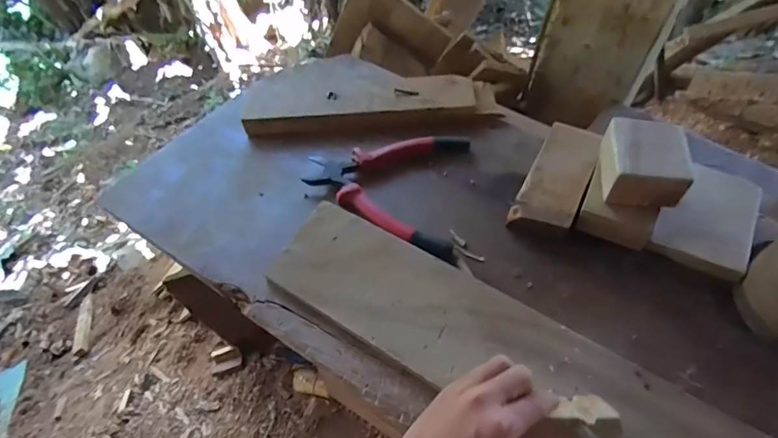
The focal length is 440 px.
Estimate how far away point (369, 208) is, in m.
0.463
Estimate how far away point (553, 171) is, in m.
0.442
